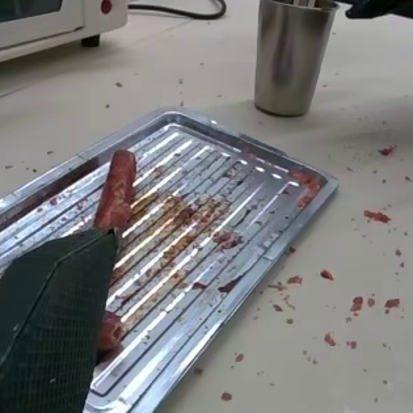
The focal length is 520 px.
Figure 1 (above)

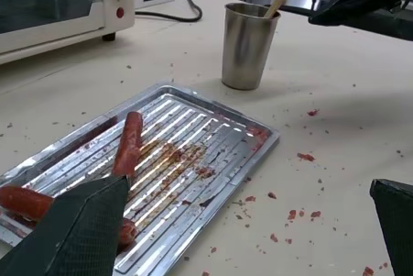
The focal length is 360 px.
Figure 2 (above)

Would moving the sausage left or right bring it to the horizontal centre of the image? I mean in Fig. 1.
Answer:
Right
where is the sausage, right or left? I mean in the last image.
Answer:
Left
